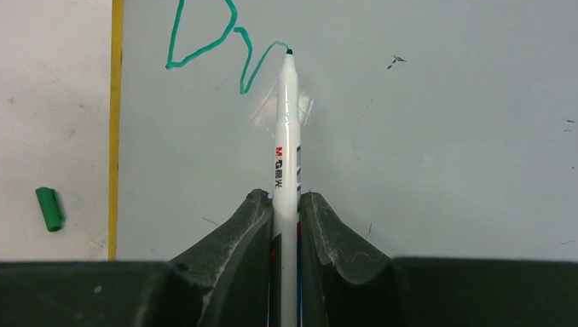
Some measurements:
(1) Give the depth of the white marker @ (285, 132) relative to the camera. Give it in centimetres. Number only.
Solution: 13.6
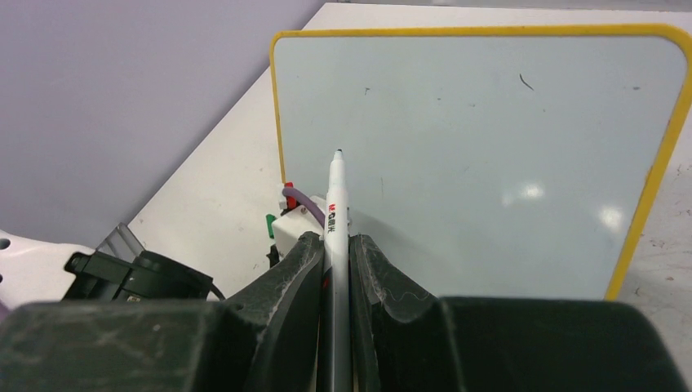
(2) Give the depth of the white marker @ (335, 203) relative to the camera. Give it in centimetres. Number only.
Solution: 15.0
